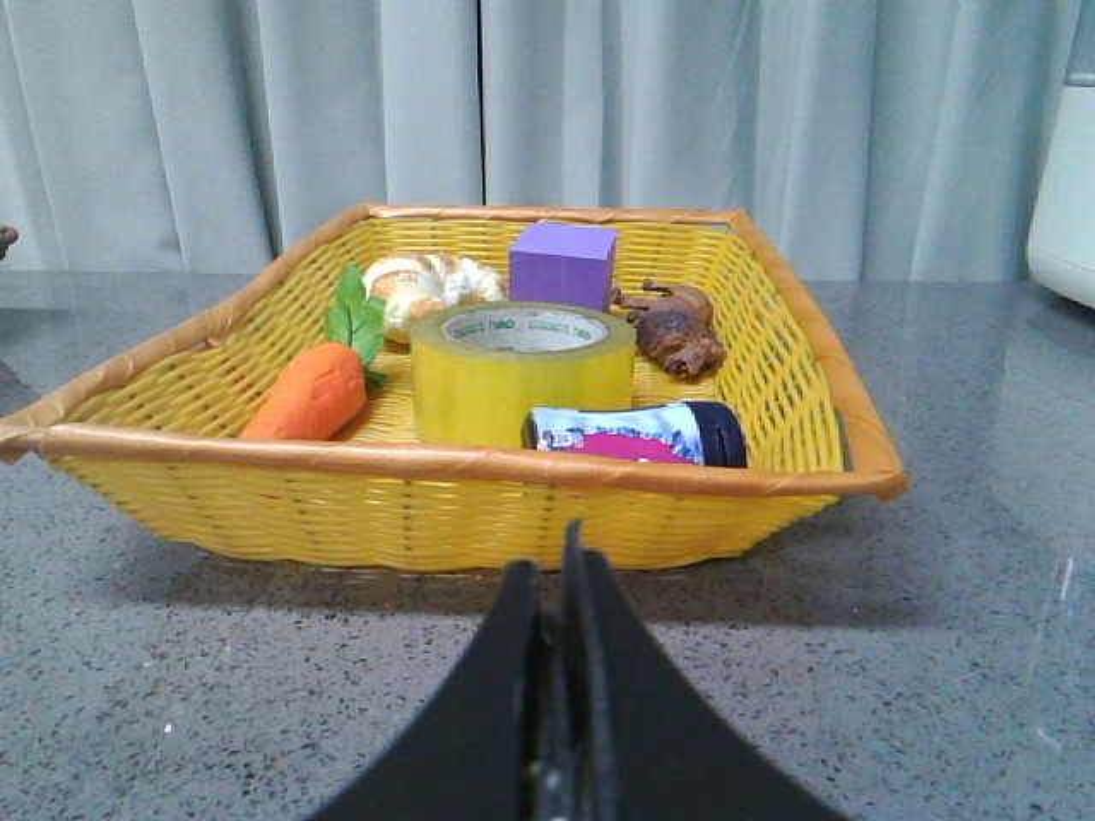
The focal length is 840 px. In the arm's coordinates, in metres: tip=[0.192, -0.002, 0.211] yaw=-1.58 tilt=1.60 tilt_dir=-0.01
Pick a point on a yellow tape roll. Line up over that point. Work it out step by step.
Yellow tape roll: pixel (520, 368)
Spot straight below the gripper: below the image
Offset right in the image ≈ -0.016 m
Offset up in the image ≈ 0.245 m
Image right, in the arm's axes = (cos(yaw), sin(yaw)) = (cos(-1.58), sin(-1.58)) = (-0.009, -1.000)
Image up, in the arm's axes = (-sin(yaw), cos(yaw)) = (1.000, -0.009)
Move = offset right * image right + offset up * image up = -0.016 * (-0.009, -1.000) + 0.245 * (1.000, -0.009) = (0.245, 0.014) m
Target = tip + move = (0.192, -0.002) + (0.245, 0.014) = (0.437, 0.012) m
Distance to move = sqrt(0.245^2 + 0.014^2) = 0.245 m
Lined up already (within 0.02 m)? 0.245 >= 0.02, so no
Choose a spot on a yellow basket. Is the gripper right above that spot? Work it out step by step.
Yellow basket: pixel (428, 495)
Spot straight below the gripper: below the image
Offset right in the image ≈ -0.042 m
Offset up in the image ≈ 0.139 m
Image right, in the arm's axes = (cos(yaw), sin(yaw)) = (cos(-1.58), sin(-1.58)) = (-0.009, -1.000)
Image up, in the arm's axes = (-sin(yaw), cos(yaw)) = (1.000, -0.009)
Move = offset right * image right + offset up * image up = -0.042 * (-0.009, -1.000) + 0.139 * (1.000, -0.009) = (0.139, 0.041) m
Target = tip + move = (0.192, -0.002) + (0.139, 0.041) = (0.331, 0.039) m
Distance to move = sqrt(0.139^2 + 0.041^2) = 0.145 m
Lined up (within 0.02 m)? 0.145 >= 0.02, so no
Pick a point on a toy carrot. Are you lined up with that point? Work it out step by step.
Toy carrot: pixel (310, 392)
Spot straight below the gripper: below the image
Offset right in the image ≈ -0.114 m
Offset up in the image ≈ 0.265 m
Image right, in the arm's axes = (cos(yaw), sin(yaw)) = (cos(-1.58), sin(-1.58)) = (-0.009, -1.000)
Image up, in the arm's axes = (-sin(yaw), cos(yaw)) = (1.000, -0.009)
Move = offset right * image right + offset up * image up = -0.114 * (-0.009, -1.000) + 0.265 * (1.000, -0.009) = (0.266, 0.112) m
Target = tip + move = (0.192, -0.002) + (0.266, 0.112) = (0.458, 0.110) m
Distance to move = sqrt(0.266^2 + 0.112^2) = 0.289 m
Lined up (within 0.02 m)? 0.289 >= 0.02, so no
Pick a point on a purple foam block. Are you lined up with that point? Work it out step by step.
Purple foam block: pixel (565, 262)
Spot straight below the gripper: below the image
Offset right in the image ≈ 0.006 m
Offset up in the image ≈ 0.401 m
Image right, in the arm's axes = (cos(yaw), sin(yaw)) = (cos(-1.58), sin(-1.58)) = (-0.009, -1.000)
Image up, in the arm's axes = (-sin(yaw), cos(yaw)) = (1.000, -0.009)
Move = offset right * image right + offset up * image up = 0.006 * (-0.009, -1.000) + 0.401 * (1.000, -0.009) = (0.401, -0.010) m
Target = tip + move = (0.192, -0.002) + (0.401, -0.010) = (0.593, -0.012) m
Distance to move = sqrt(0.401^2 + (-0.010)^2) = 0.401 m
Lined up (within 0.02 m)? 0.401 >= 0.02, so no
